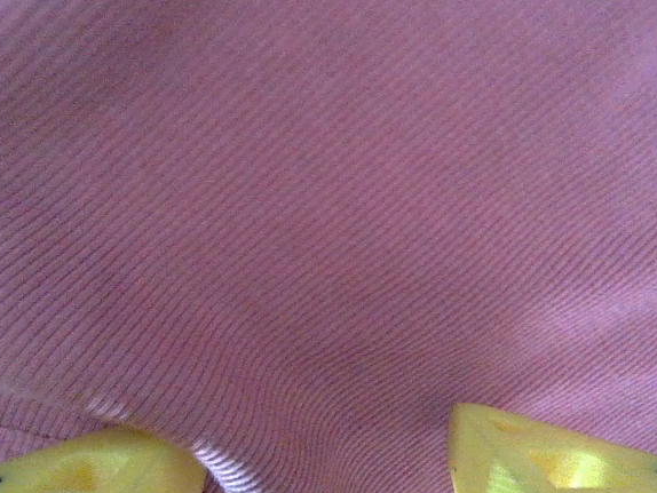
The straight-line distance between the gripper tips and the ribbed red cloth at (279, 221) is 45 millimeters.
